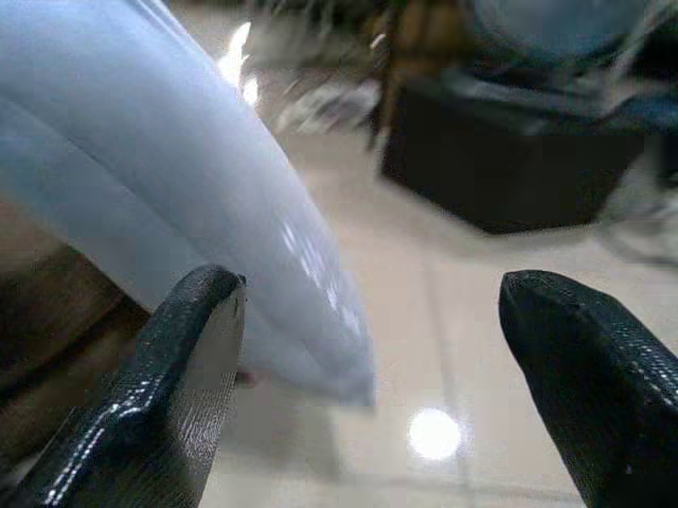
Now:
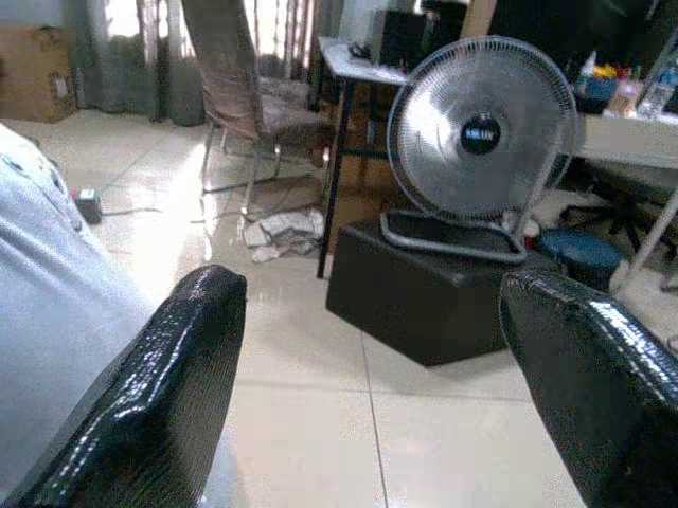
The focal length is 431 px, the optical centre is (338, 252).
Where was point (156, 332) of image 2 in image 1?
on the gripper
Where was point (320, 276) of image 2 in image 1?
[370, 149]
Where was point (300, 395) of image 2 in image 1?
[351, 251]
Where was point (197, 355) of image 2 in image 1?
on the gripper
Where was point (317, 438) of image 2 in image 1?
[368, 289]
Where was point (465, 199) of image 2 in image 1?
[548, 41]
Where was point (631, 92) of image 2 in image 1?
out of view
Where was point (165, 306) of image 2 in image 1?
on the gripper
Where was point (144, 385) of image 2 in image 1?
on the gripper
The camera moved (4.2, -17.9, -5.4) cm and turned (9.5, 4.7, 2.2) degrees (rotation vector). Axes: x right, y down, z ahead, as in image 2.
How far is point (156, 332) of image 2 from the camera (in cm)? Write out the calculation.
Same point in image 1: it moves with the camera, so can't triangulate
Depth by eye ≈ 6.8 cm
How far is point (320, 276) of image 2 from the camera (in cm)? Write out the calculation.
Same point in image 1: (370, 149)
Lens distortion: small
Without the rotation = (370, 149) rotated by (-9.5, -4.7, -2.2) degrees = (332, 222)
Parallax in y = 222 − 276 = -54 px
Pixels from centre = 222 − 252 = -30 px
Depth = (focal length × move down − pixels from centre × move ahead) / parallax = (431 × (-17.9) − (-30) × (-5.4)) / (-54) = (-7714.9 − 162) / (-54) = -7876.9 / (-54) = 145.9 cm
